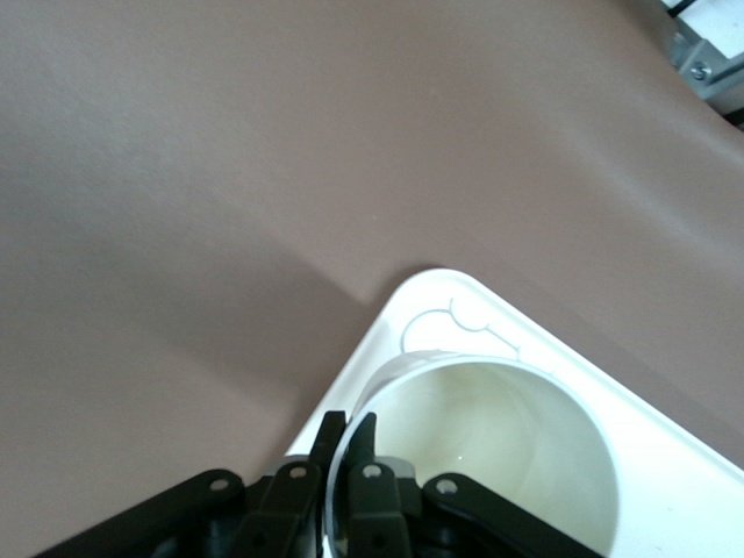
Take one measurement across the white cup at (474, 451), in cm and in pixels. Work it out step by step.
Actual size ~ 7.8 cm
Edges: (338, 447), (611, 456)
Apparent size = sqrt((611 - 338)**2 + (456 - 447)**2) = 273 px
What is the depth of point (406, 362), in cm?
17.5
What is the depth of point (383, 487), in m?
0.112
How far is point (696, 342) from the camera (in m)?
0.281
